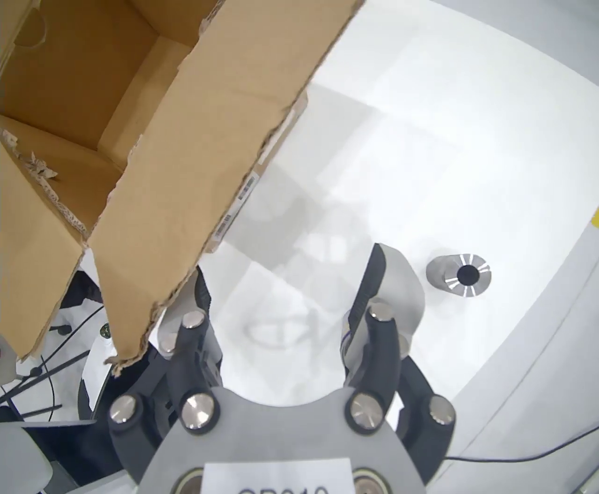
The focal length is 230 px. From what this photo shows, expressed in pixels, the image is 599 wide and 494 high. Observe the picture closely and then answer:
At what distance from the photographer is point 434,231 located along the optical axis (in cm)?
24.3

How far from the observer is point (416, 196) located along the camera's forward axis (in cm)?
24.9

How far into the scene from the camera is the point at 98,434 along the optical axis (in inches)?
21.87

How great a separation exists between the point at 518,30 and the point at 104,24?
1.798ft

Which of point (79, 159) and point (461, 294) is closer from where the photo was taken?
point (461, 294)

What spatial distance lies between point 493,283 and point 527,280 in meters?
0.033

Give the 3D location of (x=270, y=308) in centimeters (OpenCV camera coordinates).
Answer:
(-3.0, 8.4, 28.9)

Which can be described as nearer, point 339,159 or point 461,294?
point 461,294

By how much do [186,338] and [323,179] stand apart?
0.239 metres

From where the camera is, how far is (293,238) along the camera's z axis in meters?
0.284

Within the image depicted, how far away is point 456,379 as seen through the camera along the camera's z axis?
230mm

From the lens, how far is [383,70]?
0.265 metres

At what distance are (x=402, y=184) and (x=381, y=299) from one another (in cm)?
20.9

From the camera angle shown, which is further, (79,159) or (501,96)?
(79,159)

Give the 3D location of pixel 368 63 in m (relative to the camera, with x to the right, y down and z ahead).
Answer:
(0.092, -0.223, 0.269)

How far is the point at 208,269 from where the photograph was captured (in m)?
0.315

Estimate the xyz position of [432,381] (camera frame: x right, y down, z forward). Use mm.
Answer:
(148, 149, 236)

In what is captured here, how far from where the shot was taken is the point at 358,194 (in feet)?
0.872

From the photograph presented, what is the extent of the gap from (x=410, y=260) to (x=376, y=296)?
0.612 ft

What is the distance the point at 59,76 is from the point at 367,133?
0.439 meters

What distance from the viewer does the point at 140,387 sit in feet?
0.242
